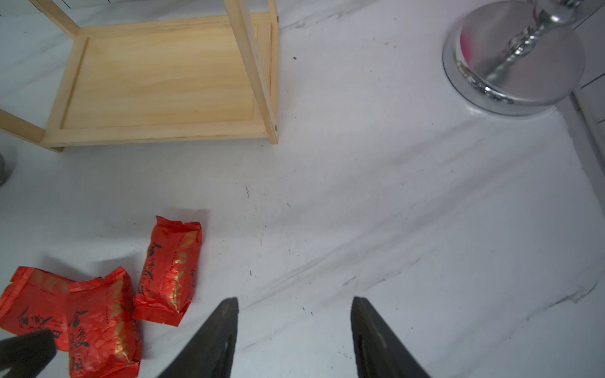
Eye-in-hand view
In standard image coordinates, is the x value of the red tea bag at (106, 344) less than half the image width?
yes
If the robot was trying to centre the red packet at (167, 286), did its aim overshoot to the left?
no
